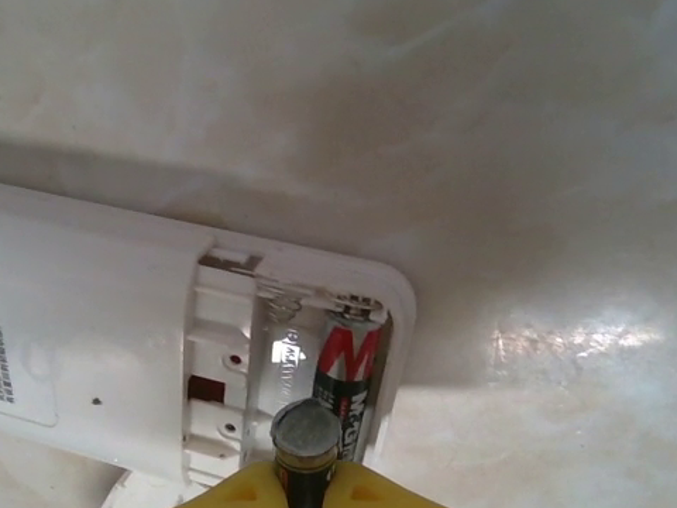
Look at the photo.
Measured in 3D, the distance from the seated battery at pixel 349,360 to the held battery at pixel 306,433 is 1.4 cm.
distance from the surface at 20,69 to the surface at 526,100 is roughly 8.6 cm
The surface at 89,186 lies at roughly 10.3 cm from the camera.
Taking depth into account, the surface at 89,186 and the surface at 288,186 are 3.9 cm apart.
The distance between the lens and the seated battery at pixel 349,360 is 9.1 cm.
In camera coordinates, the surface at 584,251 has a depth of 9.2 cm.
